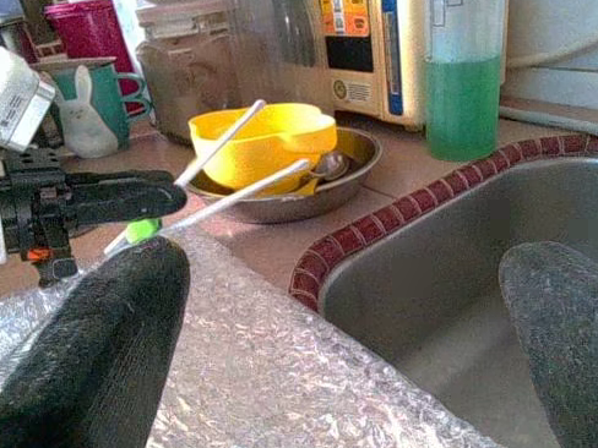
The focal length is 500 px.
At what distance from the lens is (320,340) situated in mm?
219

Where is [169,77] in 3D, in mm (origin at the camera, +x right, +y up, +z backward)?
(-132, 150, -519)

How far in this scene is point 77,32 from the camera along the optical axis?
2.379 feet

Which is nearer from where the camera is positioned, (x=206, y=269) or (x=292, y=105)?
(x=206, y=269)

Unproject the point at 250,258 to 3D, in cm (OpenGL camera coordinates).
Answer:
(-3.1, -2.3, -32.7)

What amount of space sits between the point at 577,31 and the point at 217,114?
0.35m

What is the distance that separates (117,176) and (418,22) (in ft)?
0.88

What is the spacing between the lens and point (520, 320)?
91 mm

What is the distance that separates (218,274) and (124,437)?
0.22 meters

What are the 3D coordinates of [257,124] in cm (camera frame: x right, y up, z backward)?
(-3.5, 8.7, -43.8)

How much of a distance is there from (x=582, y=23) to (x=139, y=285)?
52.8 centimetres

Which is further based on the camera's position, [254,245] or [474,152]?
[474,152]

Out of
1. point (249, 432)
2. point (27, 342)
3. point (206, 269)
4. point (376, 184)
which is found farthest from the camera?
point (376, 184)

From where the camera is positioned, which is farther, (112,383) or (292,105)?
(292,105)

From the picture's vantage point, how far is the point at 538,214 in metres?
0.44

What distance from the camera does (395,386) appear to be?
0.19m

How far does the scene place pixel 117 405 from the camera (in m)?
0.07

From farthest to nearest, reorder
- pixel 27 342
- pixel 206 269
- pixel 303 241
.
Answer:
pixel 303 241
pixel 206 269
pixel 27 342

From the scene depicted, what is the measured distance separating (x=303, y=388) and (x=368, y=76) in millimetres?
352

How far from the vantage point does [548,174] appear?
430 mm

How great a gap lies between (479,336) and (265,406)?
0.993 ft

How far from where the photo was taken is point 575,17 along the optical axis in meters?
0.47

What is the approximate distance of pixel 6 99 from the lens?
0.27 meters
